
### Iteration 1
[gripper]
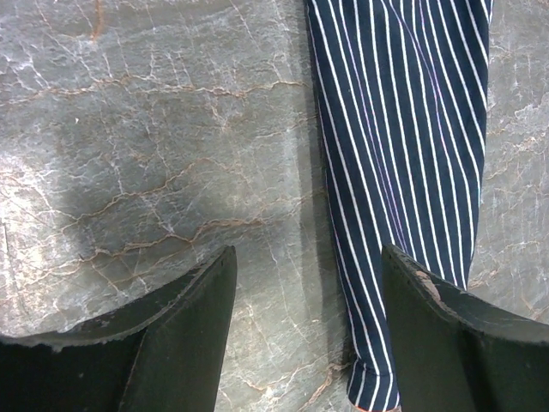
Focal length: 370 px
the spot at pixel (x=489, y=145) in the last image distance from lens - 218mm
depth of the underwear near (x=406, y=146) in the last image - 182mm

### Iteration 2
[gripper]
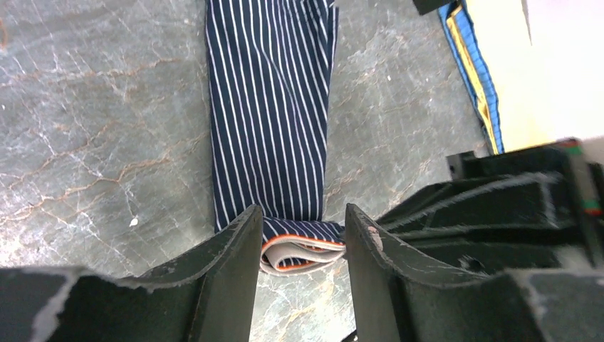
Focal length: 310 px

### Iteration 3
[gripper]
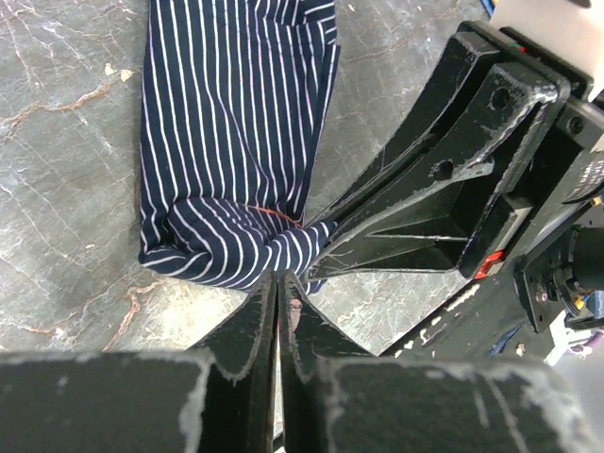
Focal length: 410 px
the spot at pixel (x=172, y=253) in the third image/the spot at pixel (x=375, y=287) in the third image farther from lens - The spot at pixel (x=375, y=287) in the third image
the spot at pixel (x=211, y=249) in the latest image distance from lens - 181mm
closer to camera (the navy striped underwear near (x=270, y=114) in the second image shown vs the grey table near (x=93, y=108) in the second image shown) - The grey table
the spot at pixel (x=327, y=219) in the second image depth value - 266mm
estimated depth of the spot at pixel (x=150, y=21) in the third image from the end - 141mm
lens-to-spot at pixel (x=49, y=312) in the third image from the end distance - 138mm
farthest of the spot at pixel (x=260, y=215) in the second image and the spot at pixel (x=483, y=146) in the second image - The spot at pixel (x=483, y=146) in the second image
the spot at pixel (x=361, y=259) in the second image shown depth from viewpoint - 99mm
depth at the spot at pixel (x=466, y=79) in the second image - 418mm
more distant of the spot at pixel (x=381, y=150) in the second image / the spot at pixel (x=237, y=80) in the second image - The spot at pixel (x=381, y=150) in the second image
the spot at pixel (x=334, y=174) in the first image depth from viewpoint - 171mm
